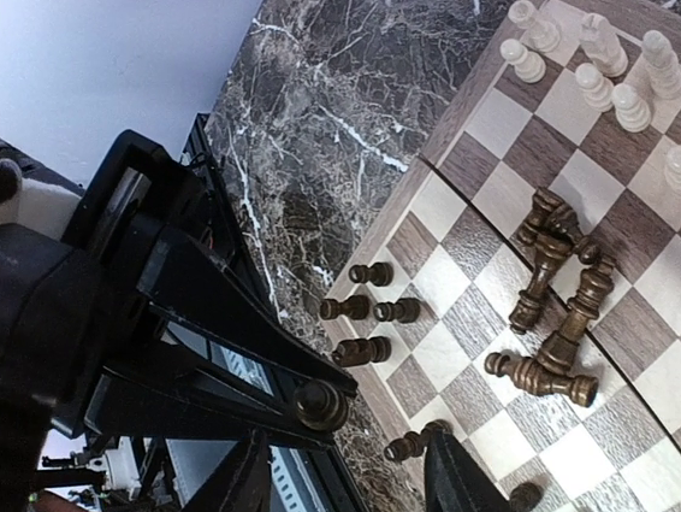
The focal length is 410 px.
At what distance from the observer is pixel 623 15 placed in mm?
142

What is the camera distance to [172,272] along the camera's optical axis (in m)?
0.10

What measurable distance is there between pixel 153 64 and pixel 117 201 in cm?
56.1

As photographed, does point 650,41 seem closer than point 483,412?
Yes

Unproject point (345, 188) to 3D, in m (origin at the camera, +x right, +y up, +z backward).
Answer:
(0.004, 0.055, -0.335)

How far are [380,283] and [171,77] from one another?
524 mm

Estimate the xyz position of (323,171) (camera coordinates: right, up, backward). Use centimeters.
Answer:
(-1.5, 7.4, -36.0)

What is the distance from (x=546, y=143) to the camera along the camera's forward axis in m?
0.18

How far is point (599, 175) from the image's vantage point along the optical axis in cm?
15.8

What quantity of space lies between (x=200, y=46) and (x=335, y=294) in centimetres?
47.5

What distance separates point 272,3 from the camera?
471 millimetres

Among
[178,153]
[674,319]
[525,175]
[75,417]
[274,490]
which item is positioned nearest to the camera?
[75,417]

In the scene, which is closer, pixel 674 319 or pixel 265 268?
pixel 674 319

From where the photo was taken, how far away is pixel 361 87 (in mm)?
325

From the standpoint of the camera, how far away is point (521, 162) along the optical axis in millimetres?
189

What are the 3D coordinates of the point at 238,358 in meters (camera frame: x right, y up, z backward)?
(-0.118, -0.119, -0.460)

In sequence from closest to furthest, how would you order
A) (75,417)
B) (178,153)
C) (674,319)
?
(75,417), (674,319), (178,153)

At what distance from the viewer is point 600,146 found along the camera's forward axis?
15.7 centimetres

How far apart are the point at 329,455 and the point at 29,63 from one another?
64.7 cm

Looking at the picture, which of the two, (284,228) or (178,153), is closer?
(284,228)

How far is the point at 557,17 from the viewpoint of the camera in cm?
17.0

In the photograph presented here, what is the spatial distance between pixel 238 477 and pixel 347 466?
27.3 centimetres

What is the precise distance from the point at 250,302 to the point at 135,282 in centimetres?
3.3
